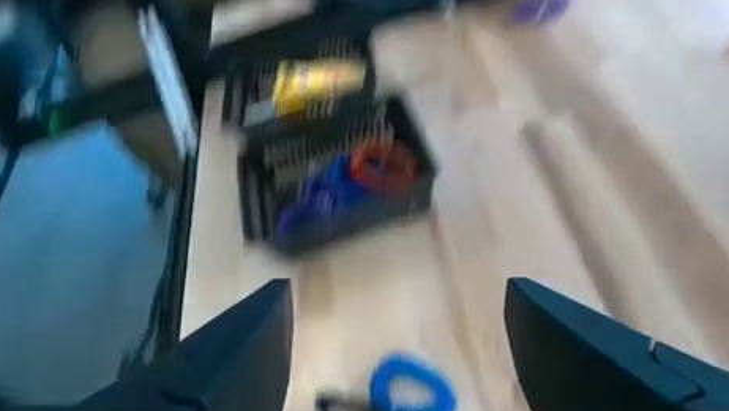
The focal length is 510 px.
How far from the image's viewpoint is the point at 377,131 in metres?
0.467

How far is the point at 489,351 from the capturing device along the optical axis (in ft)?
1.117

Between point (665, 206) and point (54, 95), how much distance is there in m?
0.738

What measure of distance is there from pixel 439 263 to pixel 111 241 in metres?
1.687

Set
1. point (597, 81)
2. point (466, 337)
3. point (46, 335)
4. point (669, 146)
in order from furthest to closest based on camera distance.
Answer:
point (46, 335), point (597, 81), point (669, 146), point (466, 337)

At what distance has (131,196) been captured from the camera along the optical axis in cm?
190.9

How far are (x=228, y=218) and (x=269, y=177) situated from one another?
0.191 feet

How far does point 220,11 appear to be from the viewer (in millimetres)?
757

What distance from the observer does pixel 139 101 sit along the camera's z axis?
64.4 cm

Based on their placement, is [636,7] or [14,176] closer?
[636,7]

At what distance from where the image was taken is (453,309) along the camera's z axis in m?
0.366

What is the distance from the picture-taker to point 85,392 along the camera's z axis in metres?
1.413

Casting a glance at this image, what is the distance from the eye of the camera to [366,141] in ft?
1.542

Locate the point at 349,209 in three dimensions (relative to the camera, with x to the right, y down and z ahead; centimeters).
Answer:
(-1.1, 0.3, 38.7)

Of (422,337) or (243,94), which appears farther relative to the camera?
(243,94)

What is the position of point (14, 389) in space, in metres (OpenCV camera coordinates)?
(-1.045, 0.549, 1.495)

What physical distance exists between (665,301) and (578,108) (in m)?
0.191

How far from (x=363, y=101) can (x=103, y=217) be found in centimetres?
170.3

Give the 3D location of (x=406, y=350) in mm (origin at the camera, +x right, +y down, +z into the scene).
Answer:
(29, 101, 357)

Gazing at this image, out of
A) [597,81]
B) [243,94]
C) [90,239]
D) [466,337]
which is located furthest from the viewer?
[90,239]

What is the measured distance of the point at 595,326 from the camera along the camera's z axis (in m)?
0.081

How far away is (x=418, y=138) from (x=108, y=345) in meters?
1.435

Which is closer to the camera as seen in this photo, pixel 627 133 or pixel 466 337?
pixel 466 337
